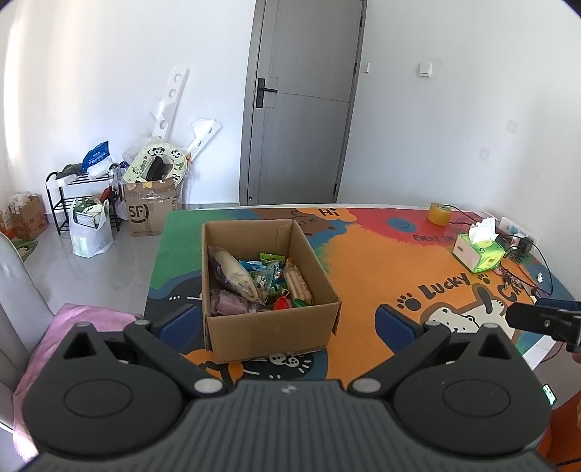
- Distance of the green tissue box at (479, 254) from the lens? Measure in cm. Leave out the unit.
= 52.5
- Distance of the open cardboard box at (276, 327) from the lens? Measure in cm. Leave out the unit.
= 28.8
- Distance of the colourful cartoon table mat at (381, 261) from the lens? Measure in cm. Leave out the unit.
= 55.7
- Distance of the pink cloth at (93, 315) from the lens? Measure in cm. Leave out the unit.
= 61.4
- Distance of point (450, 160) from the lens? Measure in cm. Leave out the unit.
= 111.1
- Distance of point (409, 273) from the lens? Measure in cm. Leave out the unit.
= 53.3
